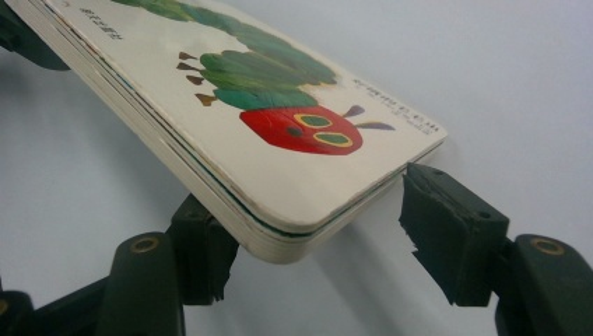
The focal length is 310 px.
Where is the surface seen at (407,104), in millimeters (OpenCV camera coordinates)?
(64, -36, 174)

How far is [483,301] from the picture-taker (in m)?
0.07

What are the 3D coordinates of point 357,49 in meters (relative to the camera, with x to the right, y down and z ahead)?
(0.040, -0.077, 0.197)

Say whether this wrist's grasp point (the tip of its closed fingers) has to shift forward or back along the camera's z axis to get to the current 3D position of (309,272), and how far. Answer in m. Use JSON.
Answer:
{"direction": "forward", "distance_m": 0.022}

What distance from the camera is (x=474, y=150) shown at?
154 millimetres

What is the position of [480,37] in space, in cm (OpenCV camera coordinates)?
(11.6, -8.2, 19.0)

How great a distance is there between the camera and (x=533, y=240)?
6.5 cm

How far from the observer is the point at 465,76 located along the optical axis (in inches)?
6.96

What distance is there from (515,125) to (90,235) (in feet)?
0.75

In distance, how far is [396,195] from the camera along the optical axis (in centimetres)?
14.2

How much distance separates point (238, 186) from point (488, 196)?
5.07 inches

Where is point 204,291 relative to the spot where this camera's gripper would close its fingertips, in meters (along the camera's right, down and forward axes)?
(-0.030, 0.022, -0.042)

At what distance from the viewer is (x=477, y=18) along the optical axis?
7.79 inches

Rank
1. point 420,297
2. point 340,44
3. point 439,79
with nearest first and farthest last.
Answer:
1. point 420,297
2. point 439,79
3. point 340,44

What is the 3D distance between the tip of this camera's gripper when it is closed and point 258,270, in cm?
5.4

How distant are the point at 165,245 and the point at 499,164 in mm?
154

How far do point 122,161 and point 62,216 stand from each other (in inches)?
1.63

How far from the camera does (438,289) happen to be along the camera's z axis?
126 millimetres

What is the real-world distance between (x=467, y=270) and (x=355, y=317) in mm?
69

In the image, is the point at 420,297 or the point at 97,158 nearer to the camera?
the point at 420,297

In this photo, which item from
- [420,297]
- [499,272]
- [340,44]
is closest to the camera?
[499,272]

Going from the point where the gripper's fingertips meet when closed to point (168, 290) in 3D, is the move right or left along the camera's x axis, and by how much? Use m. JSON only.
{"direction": "left", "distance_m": 0.032}

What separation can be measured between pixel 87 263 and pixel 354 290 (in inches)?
5.09

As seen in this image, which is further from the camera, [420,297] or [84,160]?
[84,160]

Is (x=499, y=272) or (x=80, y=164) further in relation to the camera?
(x=80, y=164)

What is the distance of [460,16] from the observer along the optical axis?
20.1 cm

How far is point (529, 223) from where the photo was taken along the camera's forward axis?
0.440 feet
